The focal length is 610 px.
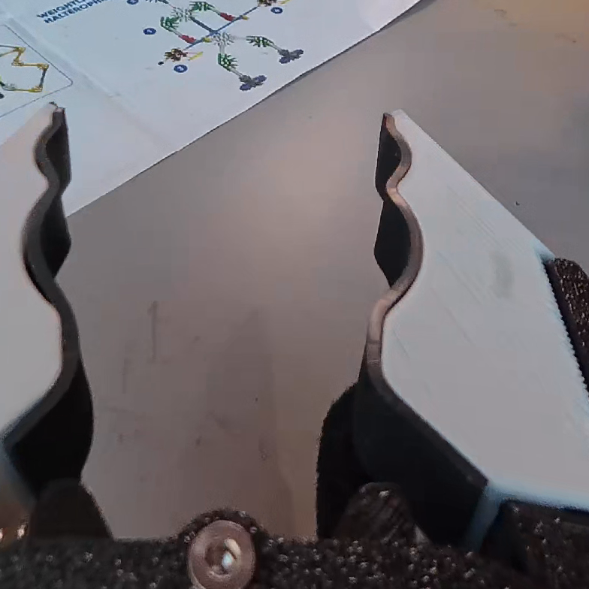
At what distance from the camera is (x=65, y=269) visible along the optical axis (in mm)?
216

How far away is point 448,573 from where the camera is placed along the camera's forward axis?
59 mm

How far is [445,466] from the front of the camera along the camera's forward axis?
7.2 centimetres

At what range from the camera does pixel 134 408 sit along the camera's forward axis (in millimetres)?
193

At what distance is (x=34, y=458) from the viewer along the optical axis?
69 millimetres

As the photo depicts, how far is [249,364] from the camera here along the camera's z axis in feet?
0.67
